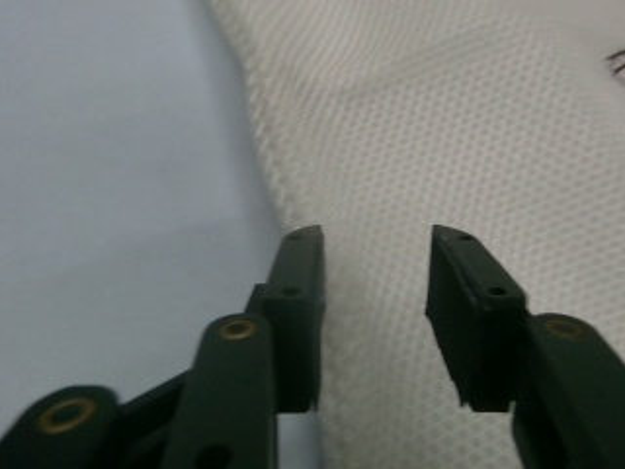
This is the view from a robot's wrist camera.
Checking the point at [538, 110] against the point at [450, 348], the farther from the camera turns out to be the point at [538, 110].
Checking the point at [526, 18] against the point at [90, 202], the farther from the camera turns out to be the point at [526, 18].
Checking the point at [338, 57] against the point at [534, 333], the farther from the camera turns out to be the point at [338, 57].
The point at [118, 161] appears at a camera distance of 5.9 inches.
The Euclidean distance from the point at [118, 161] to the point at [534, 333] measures 5.4 inches.
